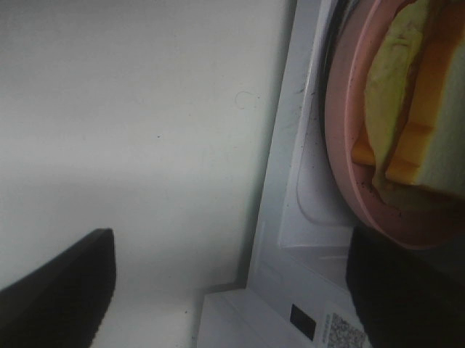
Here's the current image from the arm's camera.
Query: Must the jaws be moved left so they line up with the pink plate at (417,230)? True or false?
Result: false
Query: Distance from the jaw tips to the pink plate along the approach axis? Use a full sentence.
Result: The approach depth from the fingertips to the pink plate is about 128 millimeters.
